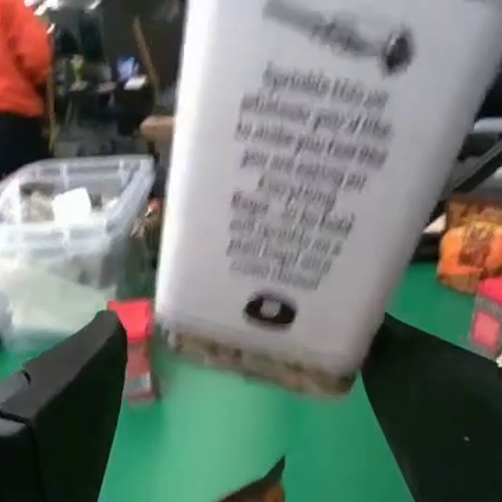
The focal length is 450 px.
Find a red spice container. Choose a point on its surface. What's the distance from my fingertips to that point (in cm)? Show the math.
Where the fingertips would meet: at (241, 335), depth ≈ 11.0 cm
Red spice container: at (134, 311), depth ≈ 45.9 cm
Forward = object depth - fingertip depth = 45.9 - 11.0 = 34.9 cm
Right of the fingertips ≈ -7.6 cm
Down from the fingertips ≈ 3.7 cm
Total distance = sqrt(forward^2 + right^2 + down^2) = sqrt(34.9^2 + (-7.6)^2 + 3.7^2) = 35.9 cm
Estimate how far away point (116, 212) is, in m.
0.49
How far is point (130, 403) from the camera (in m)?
0.46
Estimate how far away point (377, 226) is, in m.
0.07
